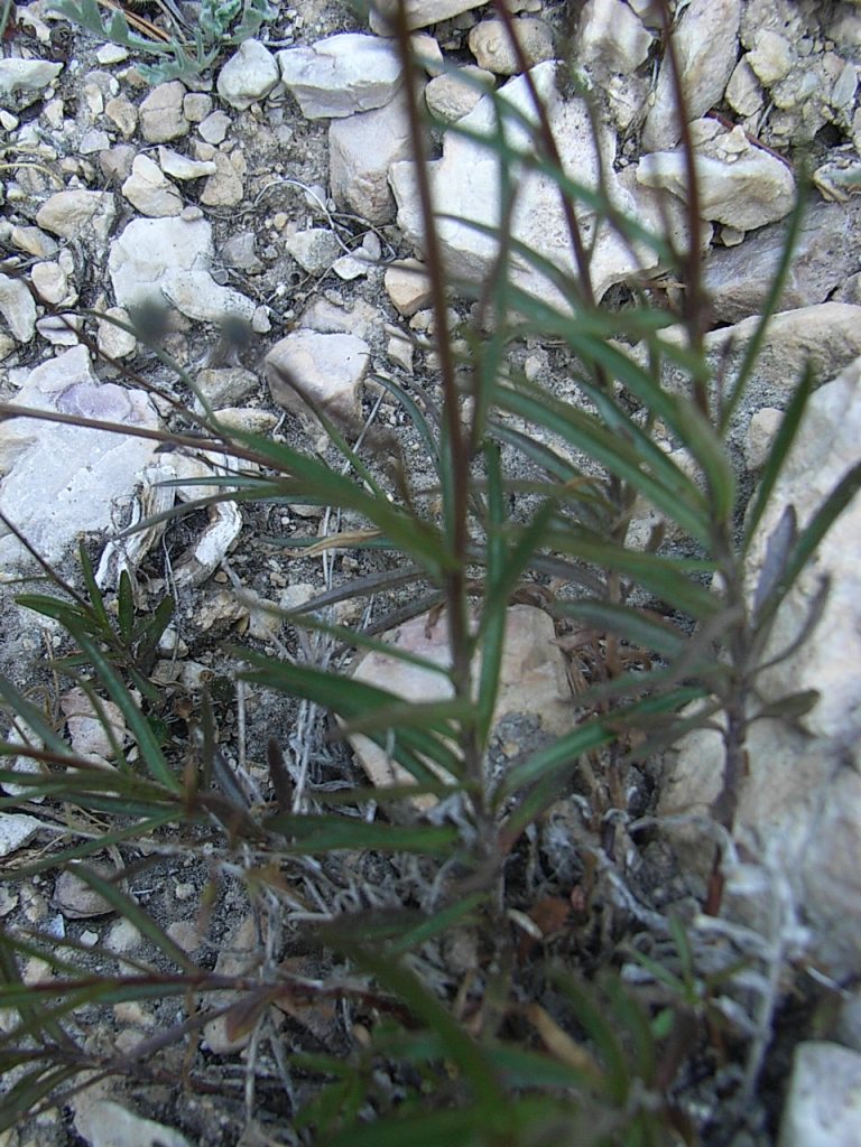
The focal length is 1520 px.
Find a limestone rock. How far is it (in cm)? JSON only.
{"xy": [534, 199], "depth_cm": 67.7}
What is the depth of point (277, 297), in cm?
70.1
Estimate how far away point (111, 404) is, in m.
0.67
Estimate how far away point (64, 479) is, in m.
0.66
